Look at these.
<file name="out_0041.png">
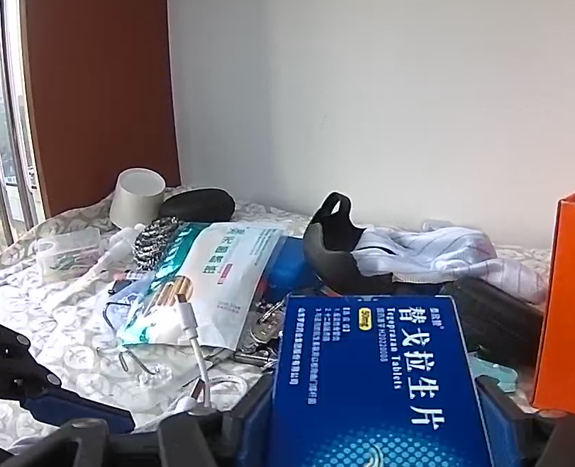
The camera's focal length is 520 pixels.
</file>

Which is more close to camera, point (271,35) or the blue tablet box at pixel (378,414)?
The blue tablet box at pixel (378,414).

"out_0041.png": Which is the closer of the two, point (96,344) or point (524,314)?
Point (524,314).

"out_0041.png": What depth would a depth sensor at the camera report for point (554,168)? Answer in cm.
40.1 centimeters.

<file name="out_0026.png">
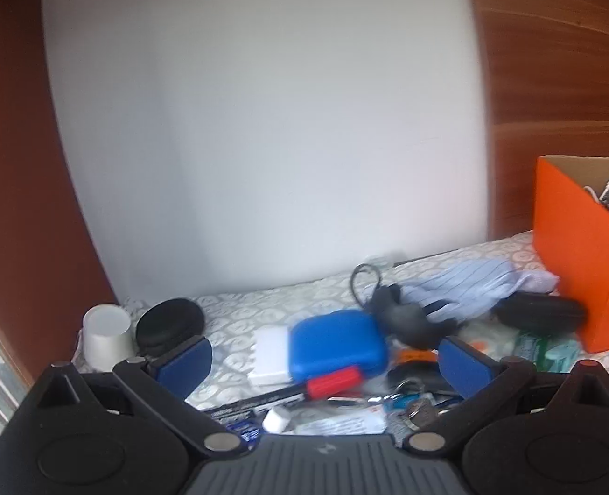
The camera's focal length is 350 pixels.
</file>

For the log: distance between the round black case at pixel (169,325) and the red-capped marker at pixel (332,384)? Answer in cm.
15.0 centimeters.

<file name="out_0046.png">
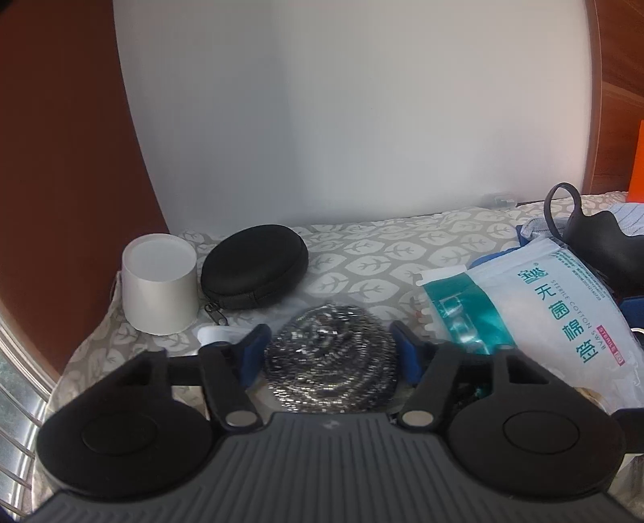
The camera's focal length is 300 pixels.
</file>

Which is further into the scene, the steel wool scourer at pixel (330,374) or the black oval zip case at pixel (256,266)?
The black oval zip case.

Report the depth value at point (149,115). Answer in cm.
19.1 centimeters.

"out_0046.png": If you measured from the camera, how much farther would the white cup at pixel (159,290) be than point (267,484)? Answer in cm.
9.2 centimeters.

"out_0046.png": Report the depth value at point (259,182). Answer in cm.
23.8 centimeters.

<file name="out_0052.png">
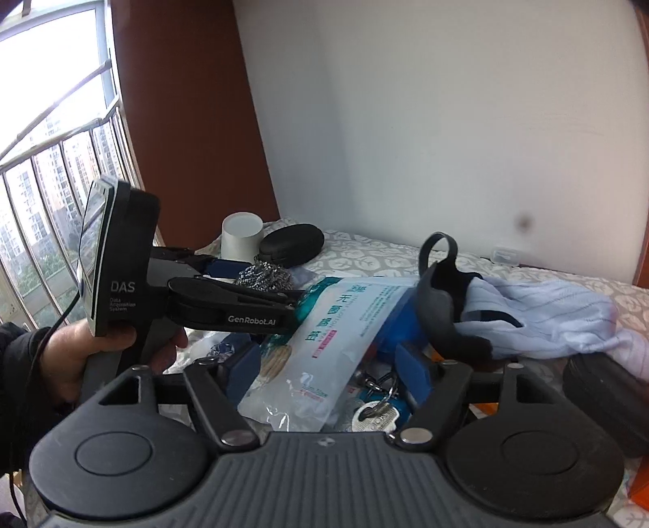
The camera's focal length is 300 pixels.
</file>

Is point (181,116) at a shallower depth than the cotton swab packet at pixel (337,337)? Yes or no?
No.

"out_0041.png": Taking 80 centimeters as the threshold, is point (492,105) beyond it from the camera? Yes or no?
No.

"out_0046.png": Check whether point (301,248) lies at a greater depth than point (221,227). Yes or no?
No.

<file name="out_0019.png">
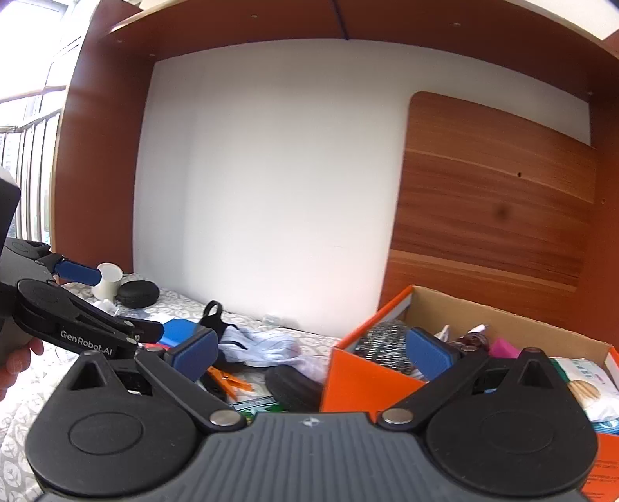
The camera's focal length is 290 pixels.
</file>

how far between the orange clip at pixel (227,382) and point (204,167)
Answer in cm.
34.6 centimeters.

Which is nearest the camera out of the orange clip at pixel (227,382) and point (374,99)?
The orange clip at pixel (227,382).

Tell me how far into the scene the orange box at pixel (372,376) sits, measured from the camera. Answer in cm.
17.6 centimeters.

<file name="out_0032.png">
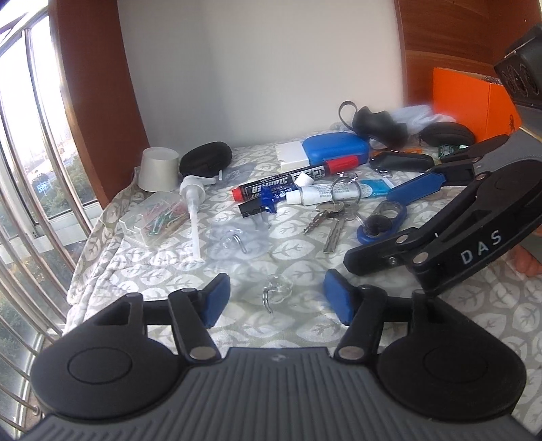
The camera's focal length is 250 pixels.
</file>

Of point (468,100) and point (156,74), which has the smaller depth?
Point (468,100).

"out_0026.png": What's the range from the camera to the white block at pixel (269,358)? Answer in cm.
22.7 centimeters.

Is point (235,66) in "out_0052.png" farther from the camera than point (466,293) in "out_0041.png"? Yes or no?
Yes.

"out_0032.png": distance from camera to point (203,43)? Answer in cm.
30.4 centimeters.

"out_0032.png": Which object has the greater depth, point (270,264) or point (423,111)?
Point (423,111).

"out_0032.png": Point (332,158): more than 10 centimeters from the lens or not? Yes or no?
Yes.

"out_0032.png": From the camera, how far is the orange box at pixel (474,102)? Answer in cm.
19.7 centimeters.

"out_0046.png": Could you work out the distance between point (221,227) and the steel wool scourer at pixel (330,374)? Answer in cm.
19.3 centimeters.

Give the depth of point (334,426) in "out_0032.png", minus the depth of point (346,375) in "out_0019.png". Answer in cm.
-14.9 centimeters.

